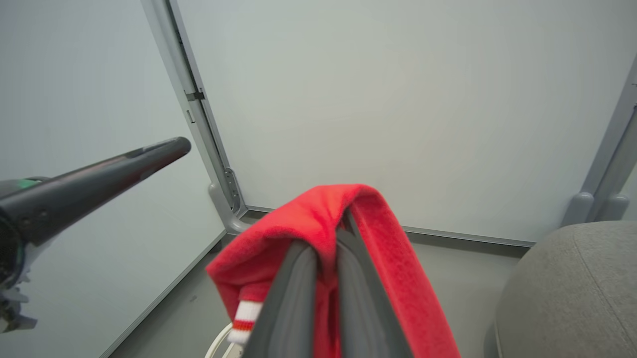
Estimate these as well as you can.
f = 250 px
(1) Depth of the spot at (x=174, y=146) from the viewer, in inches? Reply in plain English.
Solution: Close to 7.0 inches.
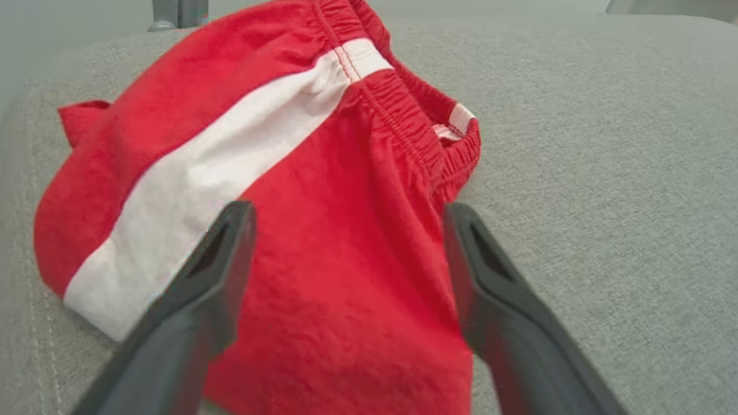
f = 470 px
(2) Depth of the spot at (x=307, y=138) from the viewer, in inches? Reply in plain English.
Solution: Close to 7.3 inches.
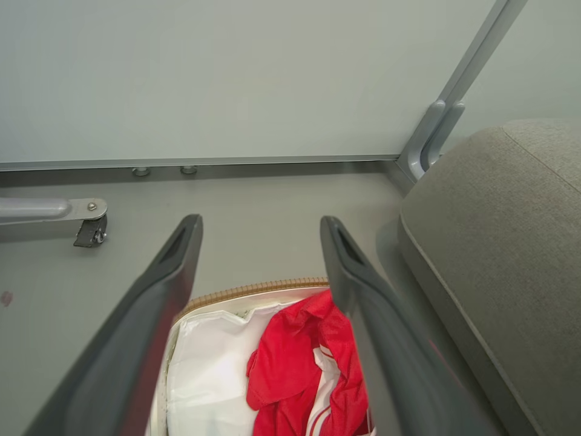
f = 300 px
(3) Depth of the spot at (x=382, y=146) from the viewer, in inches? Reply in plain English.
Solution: Close to 30.2 inches.
